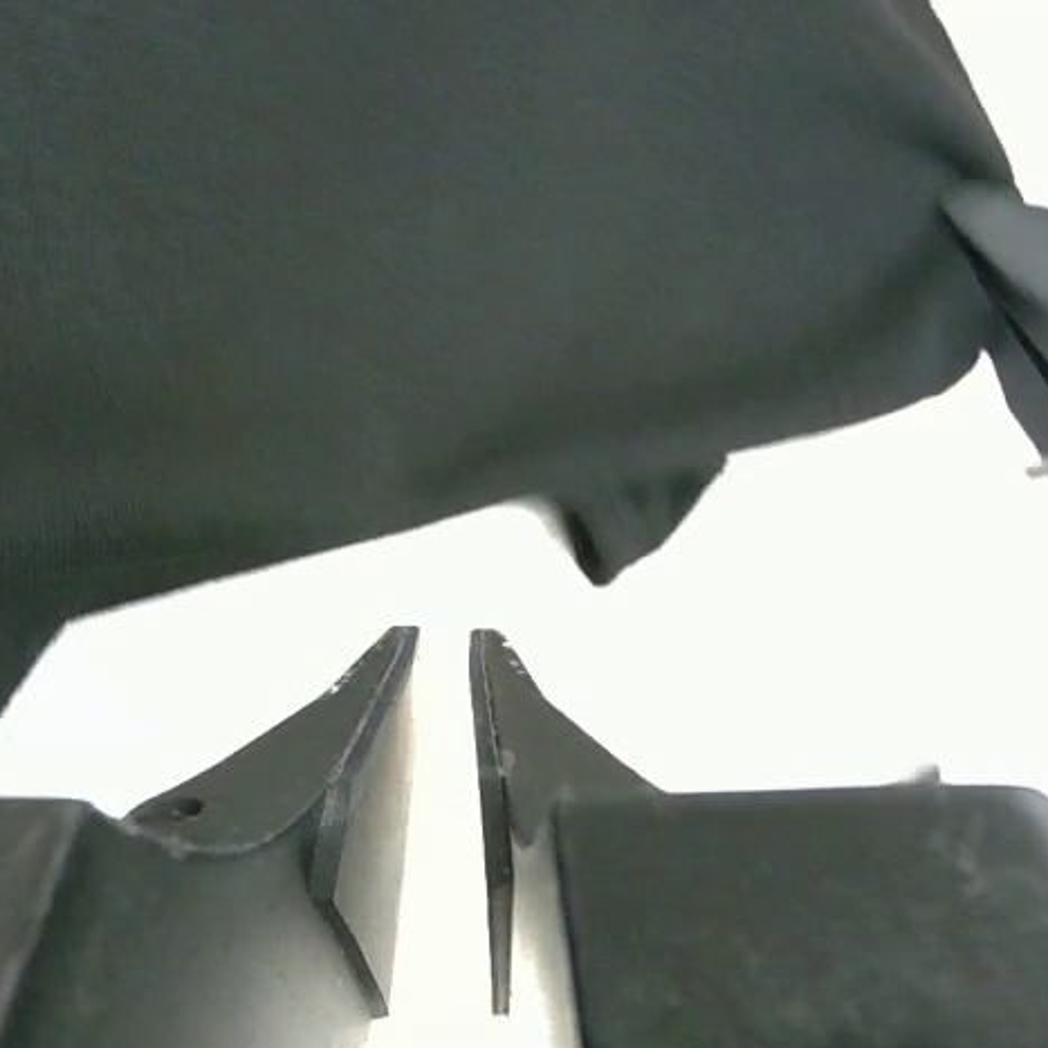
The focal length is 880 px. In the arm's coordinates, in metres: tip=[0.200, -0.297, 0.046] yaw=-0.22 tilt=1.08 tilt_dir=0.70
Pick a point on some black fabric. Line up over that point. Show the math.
Black fabric: pixel (162, 292)
Where the gripper would land: (303, 622)
Offset right in the picture ≈ -0.028 m
Offset up in the picture ≈ 0.060 m
Picture right, in the arm's axes = (cos(yaw), sin(yaw)) = (cos(-0.22), sin(-0.22)) = (0.976, -0.218)
Picture up, in the arm's axes = (-sin(yaw), cos(yaw)) = (0.218, 0.976)
Move = offset right · picture right + offset up · picture up = -0.028 · (0.976, -0.218) + 0.060 · (0.218, 0.976) = (-0.014, 0.065) m
Goal = tip + move = (0.200, -0.297) + (-0.014, 0.065) = (0.186, -0.232) m
Distance to move = √((-0.014)² + 0.065²) = 0.066 m
Already lined up (within 0.02 m)? 0.066 ≥ 0.02, so no
